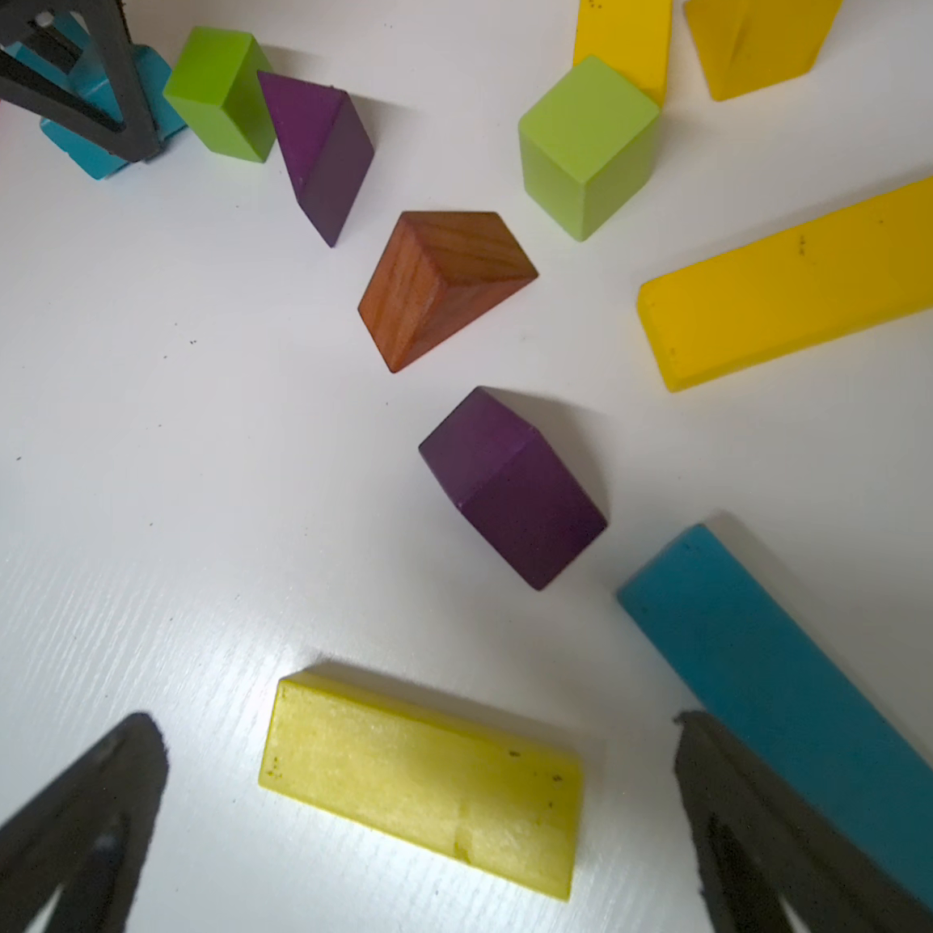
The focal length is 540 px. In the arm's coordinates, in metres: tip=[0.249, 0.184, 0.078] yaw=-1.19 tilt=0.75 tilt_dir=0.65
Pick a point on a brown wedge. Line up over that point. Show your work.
Brown wedge: at (439, 286)
Where the gripper would land: (472, 683)
Gap right in the picture ≈ -0.003 m
Gap up in the picture ≈ 0.107 m
Picture right, in the arm's axes = (cos(yaw), sin(yaw)) = (cos(-1.19), sin(-1.19)) = (0.372, -0.928)
Picture up, in the arm's axes = (-sin(yaw), cos(yaw)) = (0.928, 0.372)
Move = gap right × picture right + gap up × picture up = -0.003 × (0.372, -0.928) + 0.107 × (0.928, 0.372) = (0.098, 0.043) m
Goal = tip + move = (0.249, 0.184) + (0.098, 0.043) = (0.347, 0.227) m
Length of the move = √(0.098² + 0.043²) = 0.107 m
Already lined up (within 0.02 m)? 0.107 ≥ 0.02, so no
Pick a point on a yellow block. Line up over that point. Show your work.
Yellow block: at (424, 783)
Where the gripper would land: (472, 683)
Gap right in the picture ≈ -0.012 m
Gap up in the picture ≈ -0.023 m
Picture right, in the arm's axes = (cos(yaw), sin(yaw)) = (cos(-1.19), sin(-1.19)) = (0.372, -0.928)
Picture up, in the arm's axes = (-sin(yaw), cos(yaw)) = (0.928, 0.372)
Move = gap right × picture right + gap up × picture up = -0.012 × (0.372, -0.928) + (-0.023) × (0.928, 0.372) = (-0.026, 0.003) m
Goal = tip + move = (0.249, 0.184) + (-0.026, 0.003) = (0.223, 0.187) m
Length of the move = √((-0.026)² + 0.003²) = 0.026 m
Already lined up (within 0.02 m)? 0.026 ≥ 0.02, so no
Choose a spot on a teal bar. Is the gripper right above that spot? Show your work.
Teal bar: at (812, 717)
Where the gripper would land: (472, 683)
Gap right in the picture ≈ 0.084 m
Gap up in the picture ≈ -0.002 m
Picture right, in the arm's axes = (cos(yaw), sin(yaw)) = (cos(-1.19), sin(-1.19)) = (0.372, -0.928)
Picture up, in the arm's axes = (-sin(yaw), cos(yaw)) = (0.928, 0.372)
Move = gap right × picture right + gap up × picture up = 0.084 × (0.372, -0.928) + (-0.002) × (0.928, 0.372) = (0.029, -0.079) m
Goal = tip + move = (0.249, 0.184) + (0.029, -0.079) = (0.278, 0.105) m
Length of the move = √(0.029² + (-0.079)²) = 0.084 m
Lined up (within 0.02 m)? 0.084 ≥ 0.02, so no
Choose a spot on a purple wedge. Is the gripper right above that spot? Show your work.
Purple wedge: at (512, 484)
Where the gripper would land: (472, 683)
Gap right in the picture ≈ 0.016 m
Gap up in the picture ≈ 0.051 m
Picture right, in the arm's axes = (cos(yaw), sin(yaw)) = (cos(-1.19), sin(-1.19)) = (0.372, -0.928)
Picture up, in the arm's axes = (-sin(yaw), cos(yaw)) = (0.928, 0.372)
Move = gap right × picture right + gap up × picture up = 0.016 × (0.372, -0.928) + 0.051 × (0.928, 0.372) = (0.053, 0.004) m
Goal = tip + move = (0.249, 0.184) + (0.053, 0.004) = (0.302, 0.188) m
Length of the move = √(0.053² + 0.004²) = 0.053 m
Lined up (within 0.02 m)? 0.053 ≥ 0.02, so no
